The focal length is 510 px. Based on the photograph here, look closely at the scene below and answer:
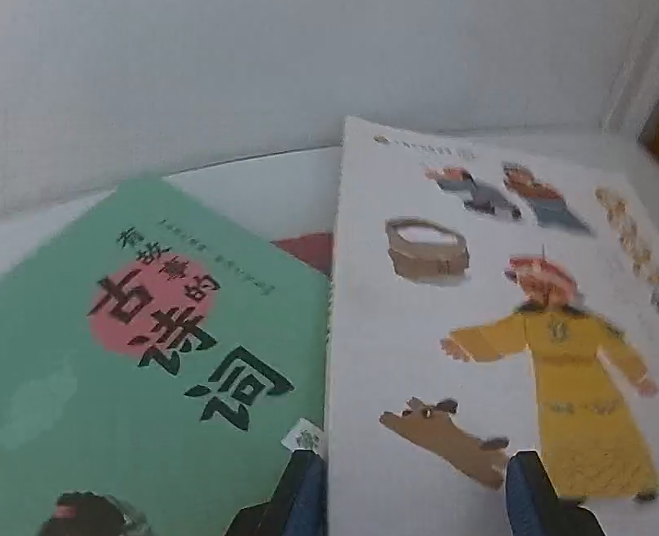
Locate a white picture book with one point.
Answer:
[525,362]

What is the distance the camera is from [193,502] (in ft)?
0.441

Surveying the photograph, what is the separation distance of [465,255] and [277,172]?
0.392 ft

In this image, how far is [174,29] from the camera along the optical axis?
0.215m

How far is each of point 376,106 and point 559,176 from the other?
111 mm

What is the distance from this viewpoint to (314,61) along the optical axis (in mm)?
251

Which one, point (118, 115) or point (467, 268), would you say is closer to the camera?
point (467, 268)

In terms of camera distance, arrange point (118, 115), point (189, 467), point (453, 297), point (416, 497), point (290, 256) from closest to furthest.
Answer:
point (416, 497)
point (189, 467)
point (453, 297)
point (290, 256)
point (118, 115)

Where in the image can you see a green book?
(91, 378)

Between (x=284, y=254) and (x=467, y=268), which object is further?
(x=284, y=254)

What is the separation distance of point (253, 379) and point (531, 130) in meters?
0.262

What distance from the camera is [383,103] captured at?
0.280m

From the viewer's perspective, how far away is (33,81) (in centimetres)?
20.4

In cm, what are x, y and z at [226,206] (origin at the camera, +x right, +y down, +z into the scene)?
(-5.2, -3.1, 24.8)

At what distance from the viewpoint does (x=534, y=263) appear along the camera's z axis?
19.6cm

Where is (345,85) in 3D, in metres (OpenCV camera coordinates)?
(0.006, -0.100, 0.266)

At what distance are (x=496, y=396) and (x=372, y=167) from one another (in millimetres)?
133

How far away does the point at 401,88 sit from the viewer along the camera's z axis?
0.905 ft

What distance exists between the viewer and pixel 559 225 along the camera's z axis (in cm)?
21.9
